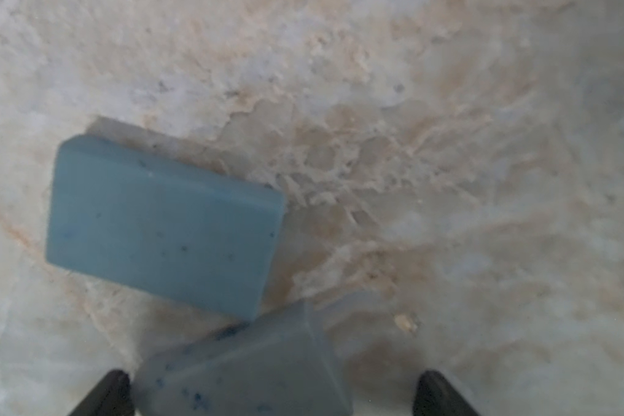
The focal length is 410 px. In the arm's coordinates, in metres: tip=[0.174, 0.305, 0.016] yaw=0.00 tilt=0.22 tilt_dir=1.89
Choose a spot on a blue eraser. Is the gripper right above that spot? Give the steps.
Blue eraser: pixel (159, 225)
Spot straight below the gripper: (279, 395)
Offset right in the image: about -0.023 m
Offset up in the image: about 0.040 m
Image right, in the arm's axes = (cos(yaw), sin(yaw)) = (cos(0.00), sin(0.00)) = (1.000, 0.000)
Image up, in the arm's axes = (-sin(yaw), cos(yaw)) = (0.000, 1.000)
Move = offset right * image right + offset up * image up = -0.023 * (1.000, 0.000) + 0.040 * (0.000, 1.000) = (-0.023, 0.040) m
Target = tip + move = (0.174, 0.305) + (-0.023, 0.040) = (0.151, 0.345) m
Distance to move = sqrt((-0.023)^2 + 0.040^2) = 0.046 m
Lined up (within 0.02 m)? 0.046 >= 0.02, so no
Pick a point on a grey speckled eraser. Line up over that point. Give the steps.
Grey speckled eraser: pixel (244, 397)
Spot straight below the gripper: (279, 395)
Offset right in the image: about -0.007 m
Offset up in the image: about 0.002 m
Image right, in the arm's axes = (cos(yaw), sin(yaw)) = (cos(0.00), sin(0.00)) = (1.000, 0.000)
Image up, in the arm's axes = (-sin(yaw), cos(yaw)) = (0.000, 1.000)
Move = offset right * image right + offset up * image up = -0.007 * (1.000, 0.000) + 0.002 * (0.000, 1.000) = (-0.007, 0.002) m
Target = tip + move = (0.174, 0.305) + (-0.007, 0.002) = (0.167, 0.307) m
Distance to move = sqrt((-0.007)^2 + 0.002^2) = 0.007 m
Already lined up (within 0.02 m)? 0.007 < 0.02, so yes
